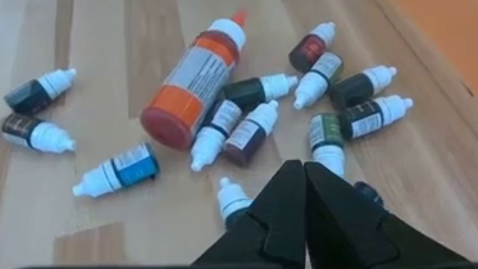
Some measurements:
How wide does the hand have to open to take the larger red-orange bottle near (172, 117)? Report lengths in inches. Around 1.2 in across.
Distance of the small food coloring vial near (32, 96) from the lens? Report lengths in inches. I'd estimate 10.9 in.
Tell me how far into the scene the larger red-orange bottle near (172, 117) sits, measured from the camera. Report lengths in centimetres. The camera is 24.1 cm from the larger red-orange bottle near (172, 117).
